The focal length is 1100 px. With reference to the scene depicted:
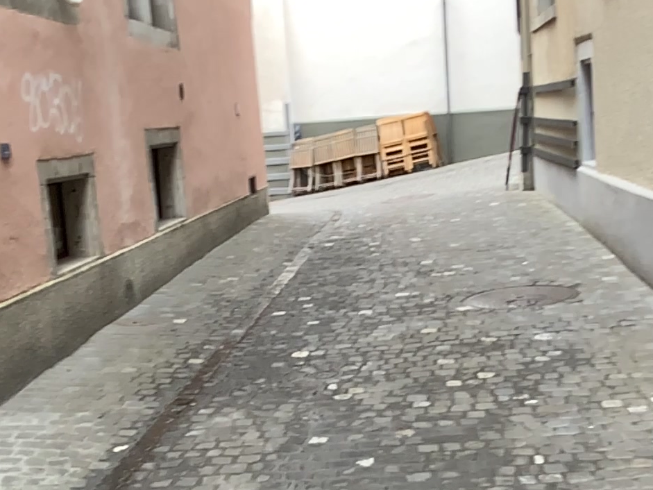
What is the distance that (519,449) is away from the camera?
422cm

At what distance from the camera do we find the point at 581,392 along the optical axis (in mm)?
4879

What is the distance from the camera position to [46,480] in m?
4.40

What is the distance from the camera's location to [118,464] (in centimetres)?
456

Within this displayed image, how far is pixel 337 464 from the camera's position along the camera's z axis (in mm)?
4279
